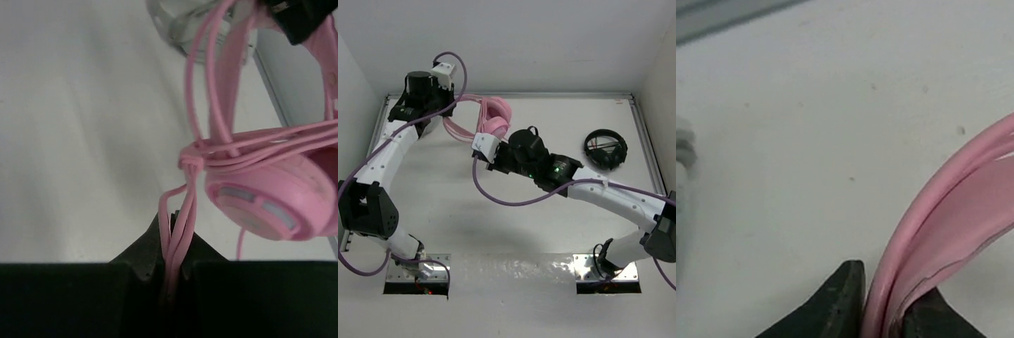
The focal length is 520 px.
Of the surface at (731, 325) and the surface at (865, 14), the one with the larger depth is the surface at (865, 14).
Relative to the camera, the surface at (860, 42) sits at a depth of 18.0 inches.
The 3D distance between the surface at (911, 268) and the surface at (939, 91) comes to 13.6 inches.
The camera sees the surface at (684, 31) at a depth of 19.2 inches.
